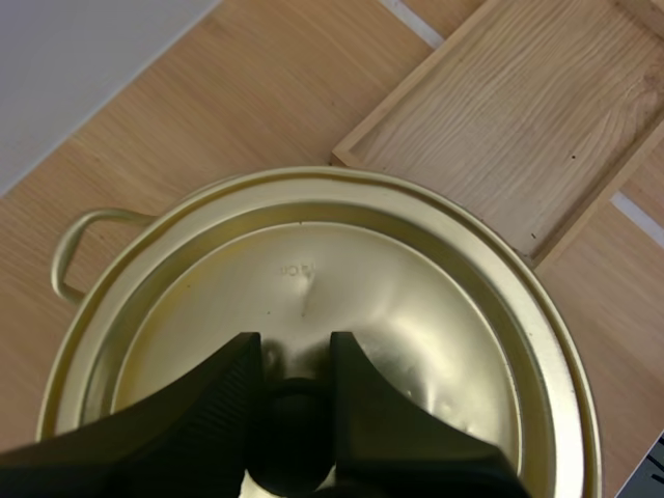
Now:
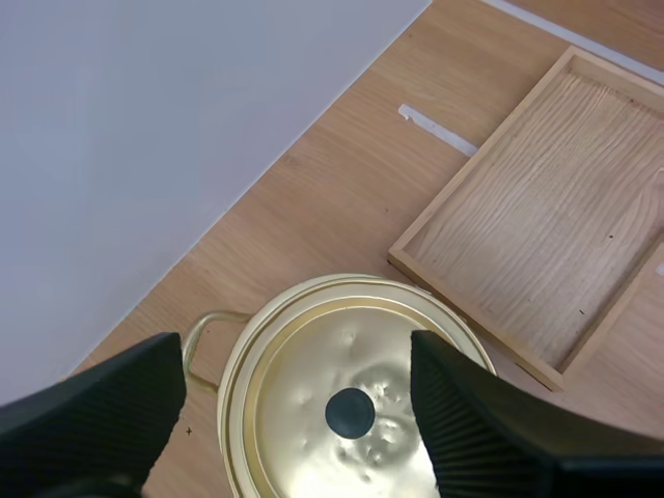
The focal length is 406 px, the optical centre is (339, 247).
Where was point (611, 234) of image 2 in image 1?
[574, 155]
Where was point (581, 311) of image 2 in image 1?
[533, 235]
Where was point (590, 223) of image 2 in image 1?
[555, 140]
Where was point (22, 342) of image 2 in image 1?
out of view
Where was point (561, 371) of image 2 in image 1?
hidden
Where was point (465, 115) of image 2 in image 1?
out of view
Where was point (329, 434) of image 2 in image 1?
hidden
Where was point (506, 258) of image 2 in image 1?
[464, 172]
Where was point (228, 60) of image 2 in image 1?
out of view
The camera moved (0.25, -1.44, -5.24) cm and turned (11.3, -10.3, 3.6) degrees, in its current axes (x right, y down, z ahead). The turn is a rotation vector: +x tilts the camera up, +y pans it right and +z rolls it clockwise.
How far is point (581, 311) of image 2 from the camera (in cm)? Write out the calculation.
Match in image 1: (533, 235)
Lens distortion: small
Corrected for the turn = (533, 235) rotated by (-11.3, 10.3, -3.6) degrees = (637, 303)
Parallax in x = 637 - 581 = 56 px
Pixels from centre = 637 - 339 = 298 px
Depth = (focal length * move right - pixels from centre * move ahead) / parallax = (406 * 0.25 - 298 * (-5.24)) / 56 = (101.5 - (-1561.52)) / 56 = 1663.02 / 56 = 29.7 cm
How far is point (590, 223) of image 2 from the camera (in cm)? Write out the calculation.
Match in image 1: (555, 140)
Lens distortion: small
Corrected for the turn = (555, 140) rotated by (-11.3, 10.3, -3.6) degrees = (643, 198)
Parallax in x = 643 - 590 = 53 px
Pixels from centre = 643 - 339 = 304 px
Depth = (focal length * move right - pixels from centre * move ahead) / parallax = (406 * 0.25 - 304 * (-5.24)) / 53 = (101.5 - (-1592.96)) / 53 = 1694.46 / 53 = 32.0 cm
